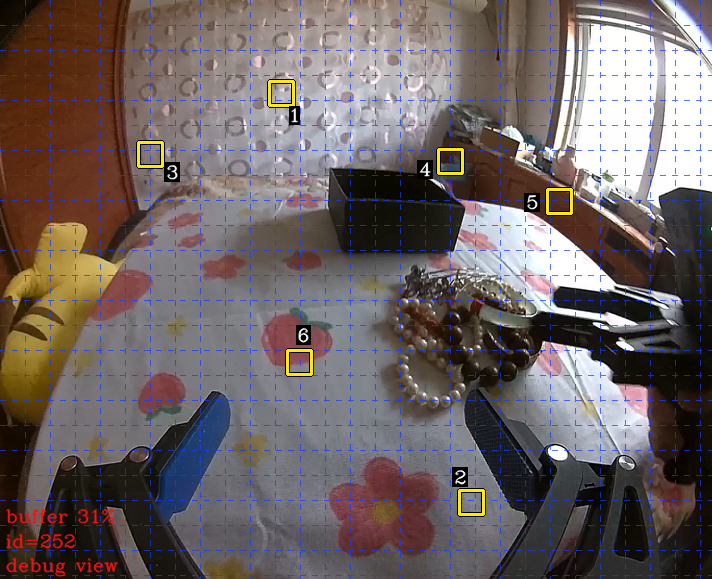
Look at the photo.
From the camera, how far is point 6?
Roughly 18 centimetres.

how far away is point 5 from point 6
~159 centimetres

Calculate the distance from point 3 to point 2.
Just about 233 centimetres.

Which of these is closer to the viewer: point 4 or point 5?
Point 5 is closer.

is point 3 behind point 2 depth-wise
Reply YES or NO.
YES

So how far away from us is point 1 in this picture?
Somewhere near 159 centimetres.

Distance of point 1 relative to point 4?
Approximately 135 centimetres.

